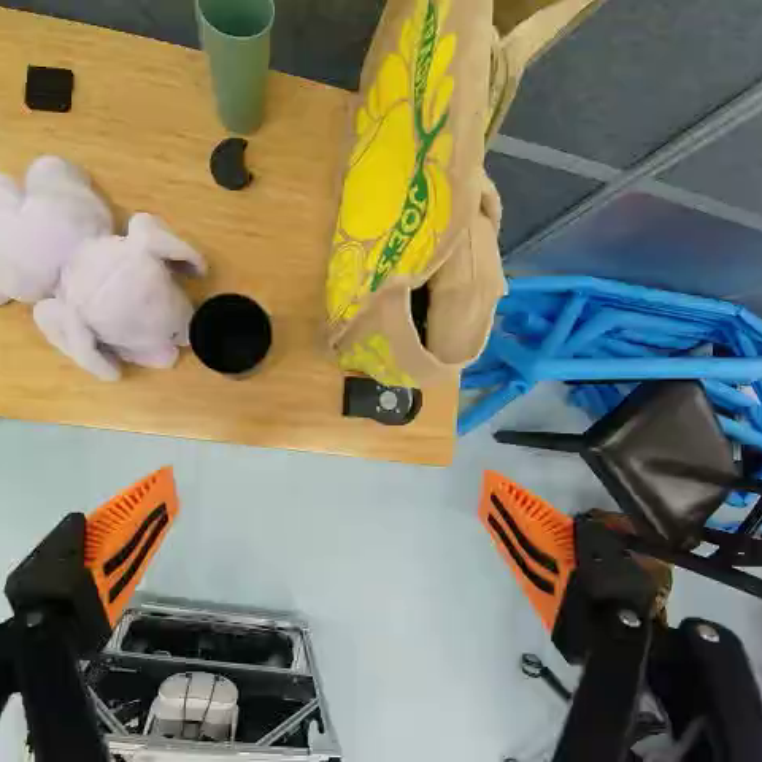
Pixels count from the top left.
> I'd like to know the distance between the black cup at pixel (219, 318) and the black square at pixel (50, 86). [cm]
45 cm
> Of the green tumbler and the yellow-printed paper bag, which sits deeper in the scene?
The green tumbler
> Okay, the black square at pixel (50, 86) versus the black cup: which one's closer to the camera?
The black cup
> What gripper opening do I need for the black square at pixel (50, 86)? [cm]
7 cm
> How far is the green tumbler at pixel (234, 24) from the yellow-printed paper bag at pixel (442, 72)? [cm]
32 cm
